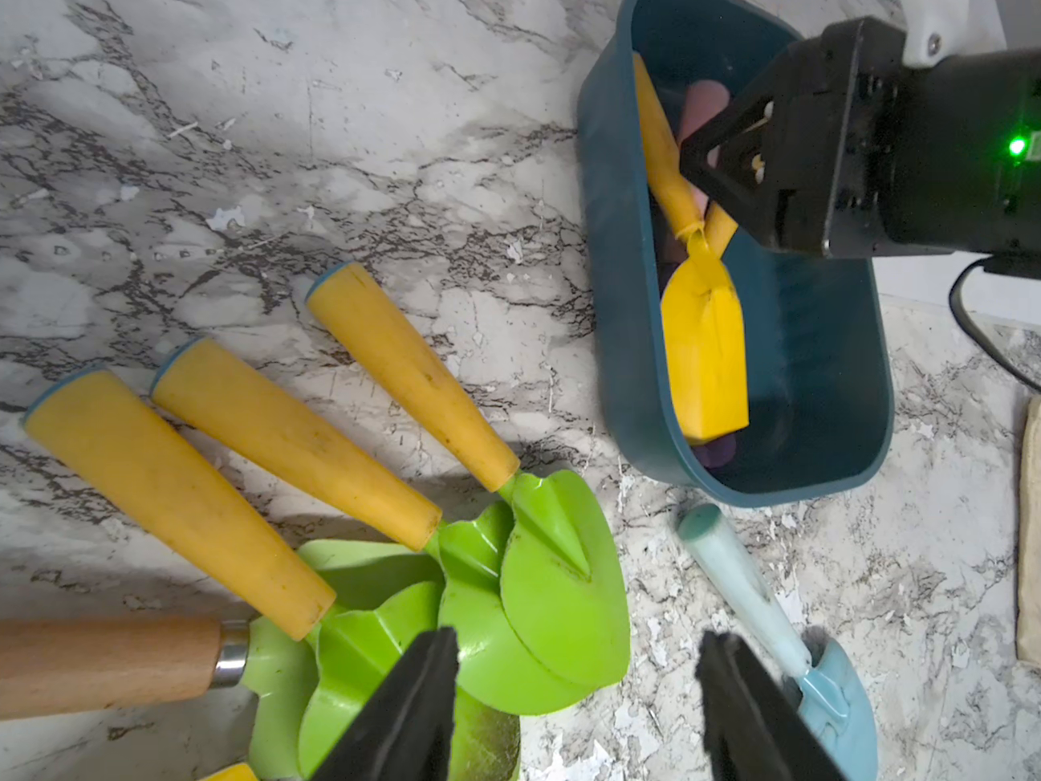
[request] If a line-scan sensor read this frame column by column starting from the left edge, which would it capture first, the yellow handle near (352,307) or the pale blue shovel near (834,709)?
[reply] the yellow handle
[request] A helper must lay a rope straight from the camera to one object. Which requires the shortest rope, the yellow handle near (352,307) or the pale blue shovel near (834,709)?
[reply] the yellow handle
[request] With a depth crop keeping only points farther than some threshold, which of the pale blue shovel near (834,709) or the yellow handle near (352,307) could be kept while the other is removed?
[reply] the pale blue shovel
[request] Suppose the robot wants the yellow handle near (352,307) dead centre in its view. Should it rotate the camera right or left?
[reply] left
[request] Which side border of the image, left or right, has less space between it and the pale blue shovel near (834,709)?
[reply] right
[request] After turning the picture upside down, would the yellow handle near (352,307) end up nearer the top edge than the pale blue shovel near (834,709)?
[reply] no
